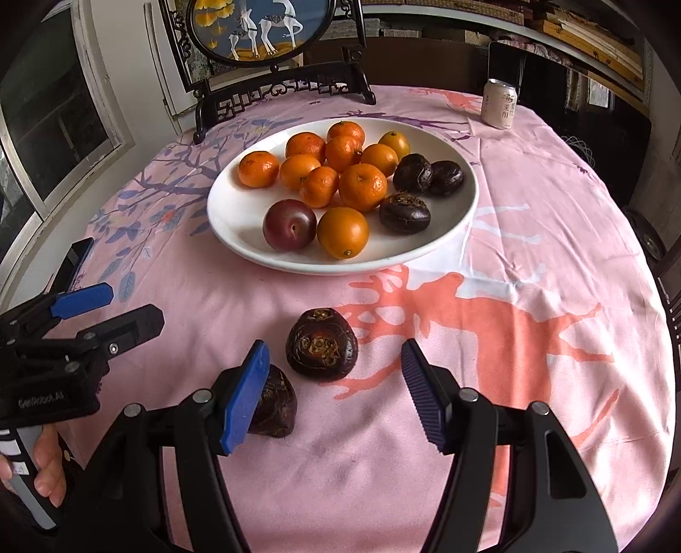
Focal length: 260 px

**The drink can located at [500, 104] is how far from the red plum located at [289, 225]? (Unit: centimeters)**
43.6

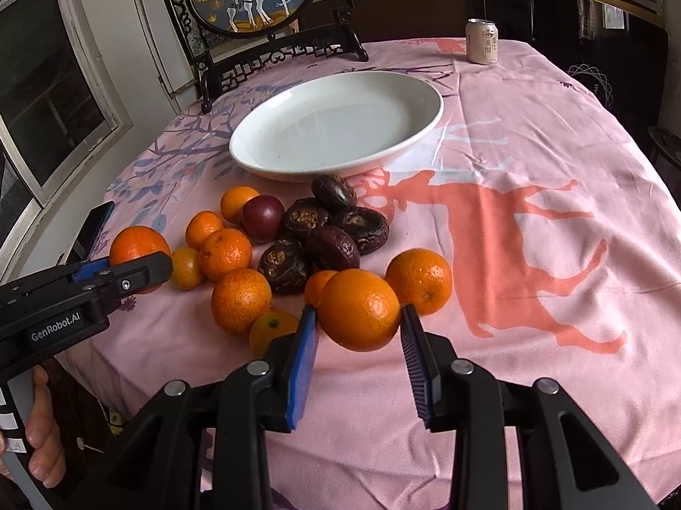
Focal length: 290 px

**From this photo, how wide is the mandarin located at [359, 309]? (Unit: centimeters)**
3.4

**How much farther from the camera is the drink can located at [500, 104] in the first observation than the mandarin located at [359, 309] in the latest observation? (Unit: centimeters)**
20.5

